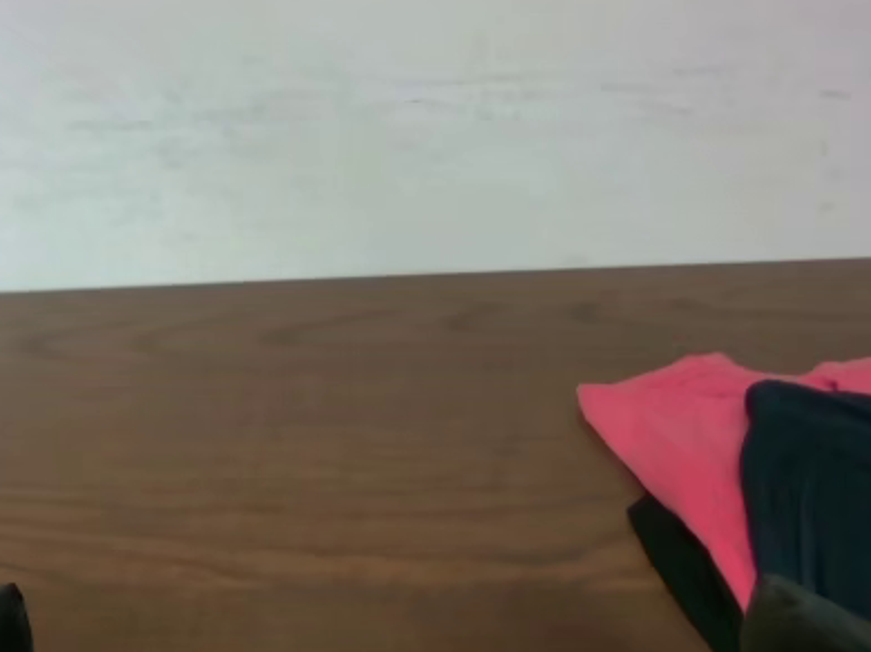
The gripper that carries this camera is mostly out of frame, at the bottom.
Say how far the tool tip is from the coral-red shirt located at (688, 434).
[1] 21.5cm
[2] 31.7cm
2
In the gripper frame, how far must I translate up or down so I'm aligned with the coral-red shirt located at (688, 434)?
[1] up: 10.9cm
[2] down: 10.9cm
2
